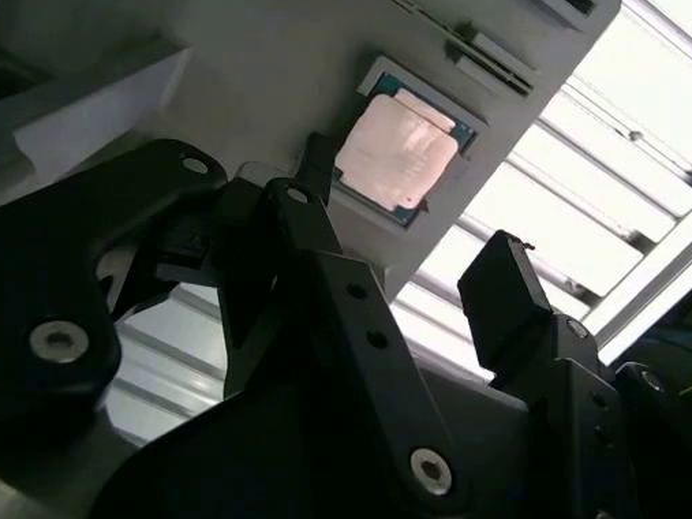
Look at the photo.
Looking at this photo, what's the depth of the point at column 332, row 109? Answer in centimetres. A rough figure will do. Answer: 24
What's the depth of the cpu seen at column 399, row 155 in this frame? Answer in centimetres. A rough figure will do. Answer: 23
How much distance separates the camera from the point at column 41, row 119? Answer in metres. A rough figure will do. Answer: 0.13
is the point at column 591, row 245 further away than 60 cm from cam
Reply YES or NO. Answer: NO
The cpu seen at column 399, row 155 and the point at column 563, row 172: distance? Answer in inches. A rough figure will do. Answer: 3
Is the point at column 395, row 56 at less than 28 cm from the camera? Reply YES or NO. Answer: YES
